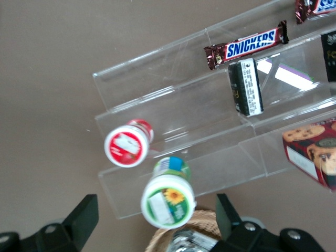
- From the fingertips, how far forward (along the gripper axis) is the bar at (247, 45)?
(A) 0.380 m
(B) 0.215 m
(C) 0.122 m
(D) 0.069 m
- (B) 0.215 m
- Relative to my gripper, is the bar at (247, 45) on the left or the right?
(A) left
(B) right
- (B) right
